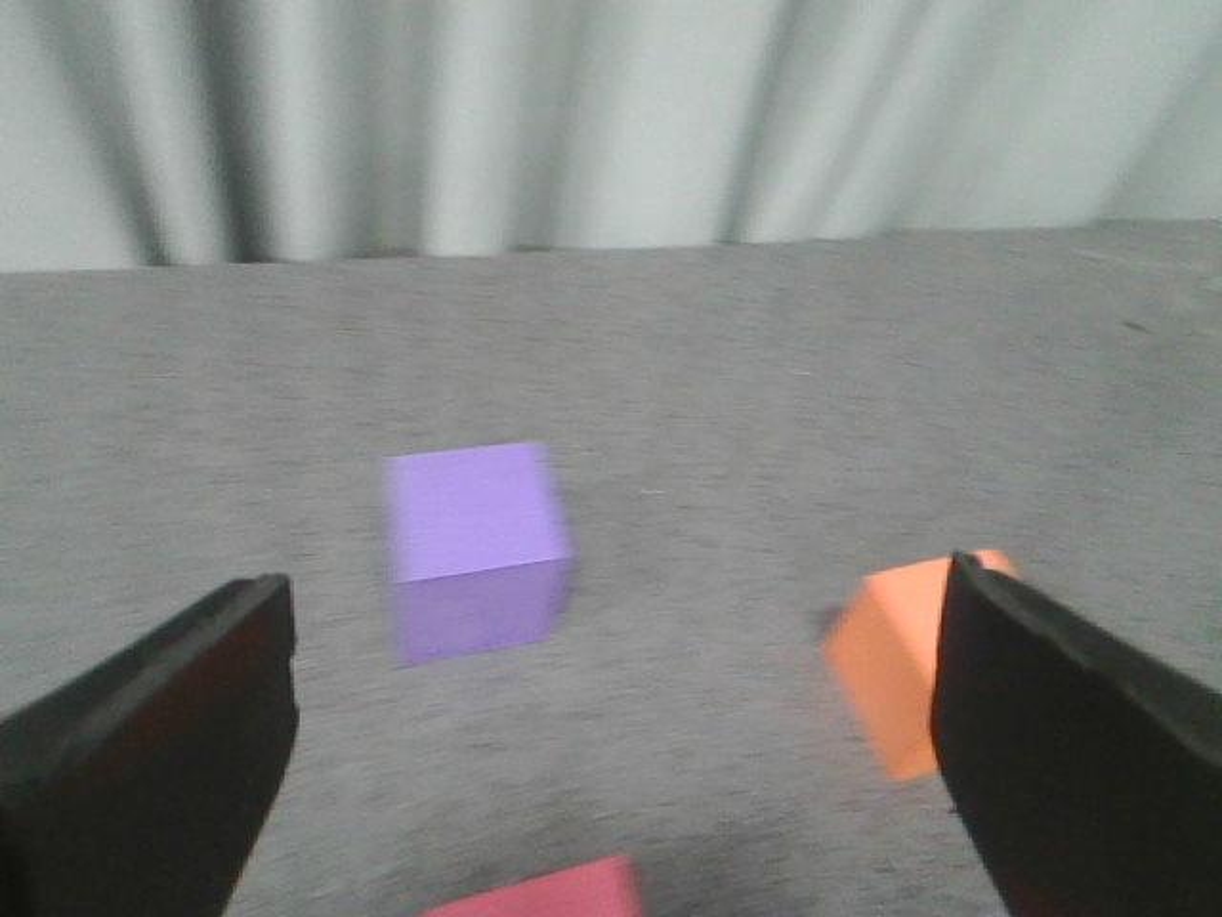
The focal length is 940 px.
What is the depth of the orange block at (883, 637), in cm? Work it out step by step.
True size: about 7.6 cm
Edge pixels: (877, 754), (888, 569)
Apparent size = sqrt((888 - 877)^2 + (754 - 569)^2) = 185 px
Distance = focal length * true size / apparent size = 940 * 7.6 / 185 = 38.6 cm
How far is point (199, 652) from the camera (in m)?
0.091
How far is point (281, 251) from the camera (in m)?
0.554
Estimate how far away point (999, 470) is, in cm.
50.5
